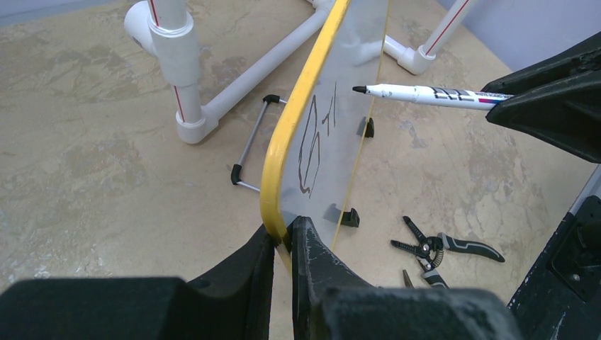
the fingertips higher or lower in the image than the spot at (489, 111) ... lower
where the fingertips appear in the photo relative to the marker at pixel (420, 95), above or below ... below
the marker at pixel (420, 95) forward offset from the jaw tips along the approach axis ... 59 millimeters
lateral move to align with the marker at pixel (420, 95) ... 70 millimeters to the right
